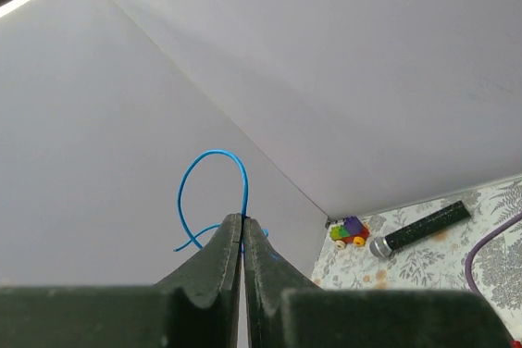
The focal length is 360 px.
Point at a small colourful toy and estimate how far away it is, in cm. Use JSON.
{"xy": [351, 232], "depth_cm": 97.0}
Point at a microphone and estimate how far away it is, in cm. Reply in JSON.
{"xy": [381, 246], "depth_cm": 85.8}
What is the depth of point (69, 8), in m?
0.84
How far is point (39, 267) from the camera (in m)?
0.66
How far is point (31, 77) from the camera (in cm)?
74.8
